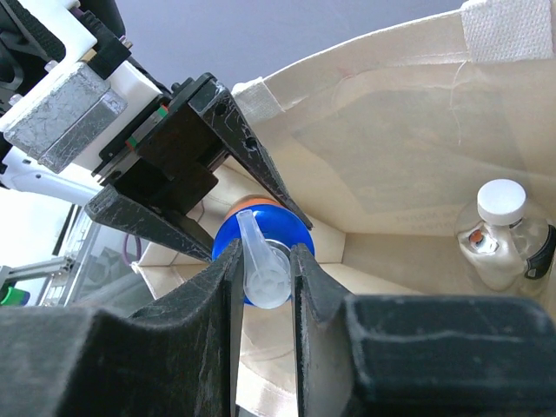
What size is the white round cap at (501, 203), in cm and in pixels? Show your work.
Physical span: about 3.4 cm
Endpoints: (501, 179), (501, 225)
Span in pixels = 225 - 179 = 46 px
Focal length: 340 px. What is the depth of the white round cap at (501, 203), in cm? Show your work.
Depth = focal length * physical span / span in pixels = 340 * 3.4 / 46 = 25.1 cm
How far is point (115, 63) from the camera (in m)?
0.139
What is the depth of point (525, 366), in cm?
3.0
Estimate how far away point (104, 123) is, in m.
0.138
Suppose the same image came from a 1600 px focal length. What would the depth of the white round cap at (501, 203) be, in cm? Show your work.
Depth = focal length * physical span / span in pixels = 1600 * 3.4 / 46 = 118.3 cm
